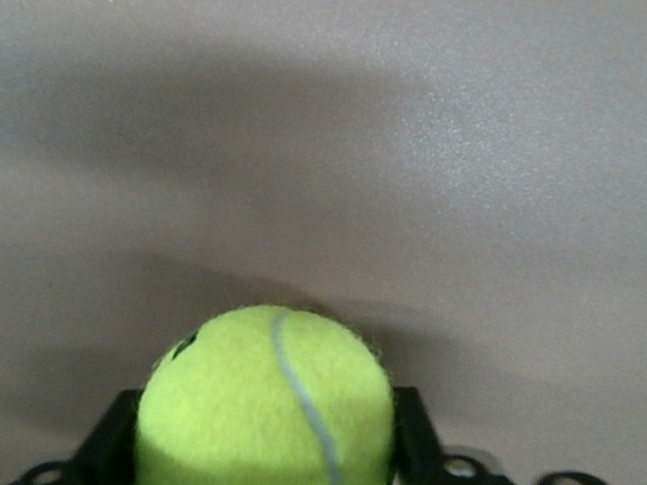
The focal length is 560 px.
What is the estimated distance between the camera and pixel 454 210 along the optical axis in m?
0.17

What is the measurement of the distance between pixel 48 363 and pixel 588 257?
0.556 ft

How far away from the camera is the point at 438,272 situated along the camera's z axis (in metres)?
0.17

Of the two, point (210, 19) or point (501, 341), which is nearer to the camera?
point (210, 19)

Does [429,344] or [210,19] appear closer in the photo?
[210,19]

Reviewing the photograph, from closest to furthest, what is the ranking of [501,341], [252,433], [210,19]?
[252,433], [210,19], [501,341]

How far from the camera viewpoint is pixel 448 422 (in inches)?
7.16

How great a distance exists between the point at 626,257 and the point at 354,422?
0.328ft

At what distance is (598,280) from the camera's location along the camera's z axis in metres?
0.17

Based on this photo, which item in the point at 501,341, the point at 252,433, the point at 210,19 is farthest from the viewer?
the point at 501,341

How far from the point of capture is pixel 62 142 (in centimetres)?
16.0

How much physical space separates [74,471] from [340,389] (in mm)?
59

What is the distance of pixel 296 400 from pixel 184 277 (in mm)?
63

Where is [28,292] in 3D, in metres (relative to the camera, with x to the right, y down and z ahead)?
(-0.091, 0.015, 0.170)

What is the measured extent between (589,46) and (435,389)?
0.11m

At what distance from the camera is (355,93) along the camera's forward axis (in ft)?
0.52

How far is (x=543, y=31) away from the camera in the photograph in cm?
15.5

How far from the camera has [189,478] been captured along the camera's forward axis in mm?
121

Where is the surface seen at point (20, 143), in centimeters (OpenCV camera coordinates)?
(-8.9, -2.9, 16.0)

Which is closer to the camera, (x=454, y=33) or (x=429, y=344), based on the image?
(x=454, y=33)

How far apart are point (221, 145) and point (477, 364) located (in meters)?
0.10

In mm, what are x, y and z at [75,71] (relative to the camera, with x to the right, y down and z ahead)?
(-71, -49, 155)

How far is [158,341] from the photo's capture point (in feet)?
0.57
